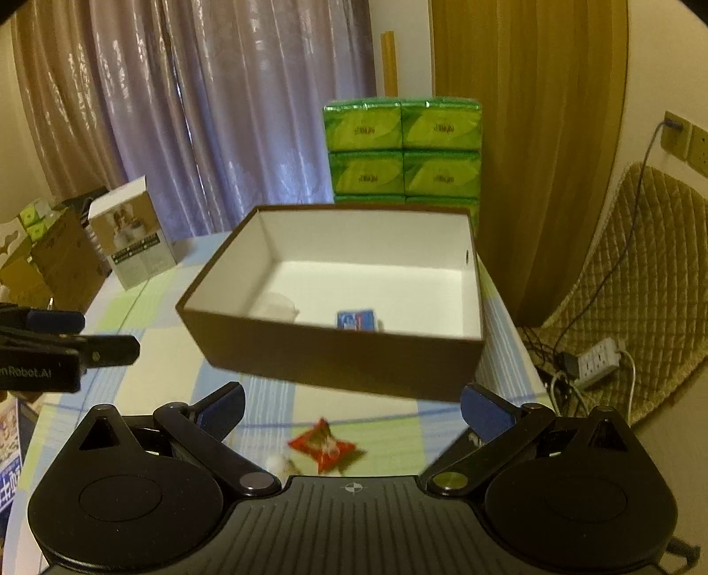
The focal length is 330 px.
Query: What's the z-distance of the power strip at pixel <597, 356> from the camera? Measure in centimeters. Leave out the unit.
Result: 60.6
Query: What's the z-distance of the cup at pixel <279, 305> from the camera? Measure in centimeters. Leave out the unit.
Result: 50.0
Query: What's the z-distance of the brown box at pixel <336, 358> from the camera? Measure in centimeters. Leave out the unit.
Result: 34.2
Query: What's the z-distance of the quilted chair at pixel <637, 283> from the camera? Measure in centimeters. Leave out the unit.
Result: 53.3
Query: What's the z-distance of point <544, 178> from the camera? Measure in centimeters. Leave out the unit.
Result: 63.9
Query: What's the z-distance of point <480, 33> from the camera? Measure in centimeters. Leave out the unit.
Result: 42.4
